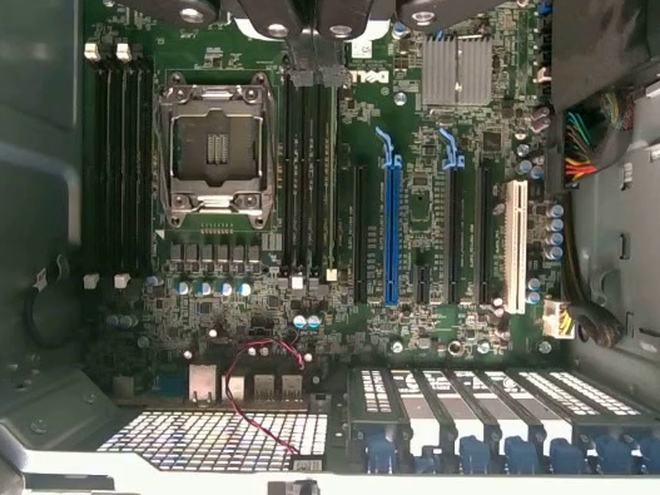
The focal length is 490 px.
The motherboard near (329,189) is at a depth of 33 cm.
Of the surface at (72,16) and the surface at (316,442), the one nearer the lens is the surface at (316,442).
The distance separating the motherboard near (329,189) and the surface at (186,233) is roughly 10 cm.
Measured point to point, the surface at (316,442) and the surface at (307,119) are 20 cm apart.
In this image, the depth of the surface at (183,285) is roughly 33 cm.
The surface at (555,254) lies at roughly 32 cm from the camera.
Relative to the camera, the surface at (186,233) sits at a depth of 33 cm.
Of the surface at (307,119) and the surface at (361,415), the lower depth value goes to the surface at (361,415).
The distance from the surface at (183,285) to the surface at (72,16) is 19 cm.
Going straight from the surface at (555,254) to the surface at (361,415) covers 18 cm.
